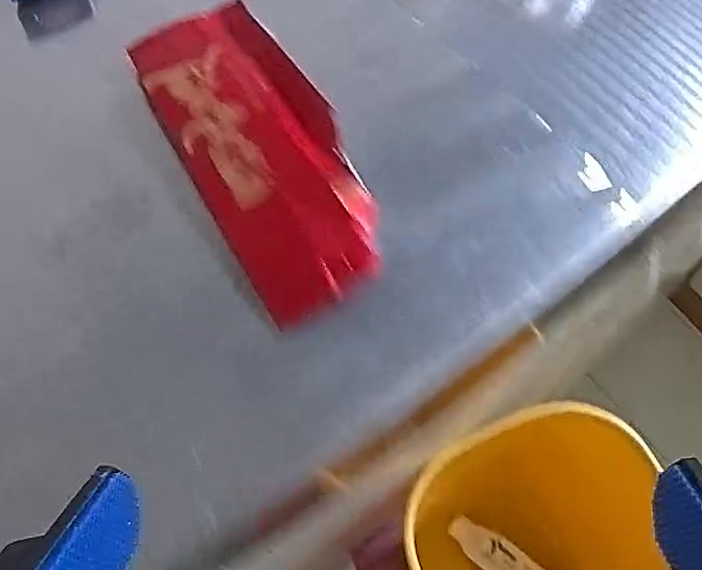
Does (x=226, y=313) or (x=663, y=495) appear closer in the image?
(x=663, y=495)

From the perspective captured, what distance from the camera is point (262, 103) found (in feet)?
0.724

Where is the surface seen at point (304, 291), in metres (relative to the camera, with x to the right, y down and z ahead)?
(-0.014, 0.002, 0.195)

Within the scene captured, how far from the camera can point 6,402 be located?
0.183 metres

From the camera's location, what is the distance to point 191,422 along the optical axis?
0.594 ft

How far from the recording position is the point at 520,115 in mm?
236

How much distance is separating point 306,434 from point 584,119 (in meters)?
0.161

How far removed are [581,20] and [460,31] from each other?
0.202 feet

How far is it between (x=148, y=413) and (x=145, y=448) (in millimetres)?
11

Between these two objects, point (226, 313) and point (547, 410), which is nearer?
point (226, 313)

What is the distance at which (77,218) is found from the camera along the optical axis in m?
0.216

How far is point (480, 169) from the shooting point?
0.734 feet

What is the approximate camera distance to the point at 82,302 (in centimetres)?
20.0

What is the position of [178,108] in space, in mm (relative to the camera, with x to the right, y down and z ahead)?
(-64, -65, 225)

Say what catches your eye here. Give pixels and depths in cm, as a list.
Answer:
- red packet [255,167]: 21.0 cm
- yellow bin [547,552]: 60.8 cm

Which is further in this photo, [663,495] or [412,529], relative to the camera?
[412,529]

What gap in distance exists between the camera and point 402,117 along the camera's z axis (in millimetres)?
236

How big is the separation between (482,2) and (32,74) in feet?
0.686
